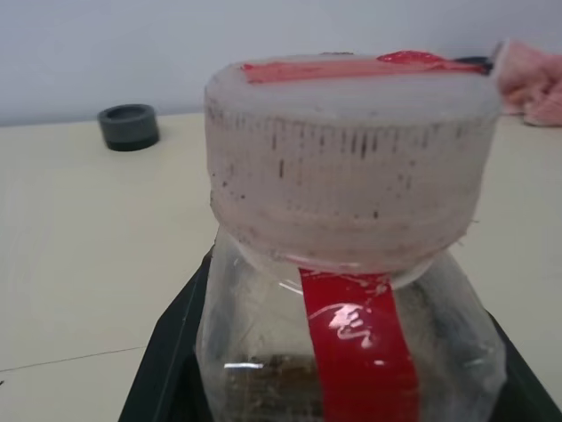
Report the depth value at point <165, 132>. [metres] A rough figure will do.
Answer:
0.45
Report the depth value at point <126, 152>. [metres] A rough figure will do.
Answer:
0.40
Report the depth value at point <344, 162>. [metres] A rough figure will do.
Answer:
0.09
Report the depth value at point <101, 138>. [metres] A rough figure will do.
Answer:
0.44
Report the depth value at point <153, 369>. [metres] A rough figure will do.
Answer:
0.06
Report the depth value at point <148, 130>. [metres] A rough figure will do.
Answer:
0.41
